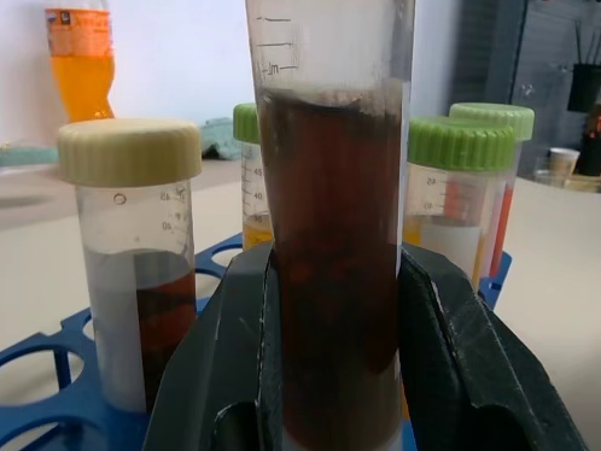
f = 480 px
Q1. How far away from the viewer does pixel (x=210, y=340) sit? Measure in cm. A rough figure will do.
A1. 7 cm

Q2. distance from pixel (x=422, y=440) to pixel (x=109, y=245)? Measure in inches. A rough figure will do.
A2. 3 in

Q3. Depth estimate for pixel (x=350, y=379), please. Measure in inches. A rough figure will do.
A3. 3 in

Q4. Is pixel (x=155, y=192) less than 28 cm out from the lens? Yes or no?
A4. yes

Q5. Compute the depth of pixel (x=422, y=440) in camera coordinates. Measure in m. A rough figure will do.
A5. 0.07 m

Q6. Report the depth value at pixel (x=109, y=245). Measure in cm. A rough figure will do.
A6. 12 cm

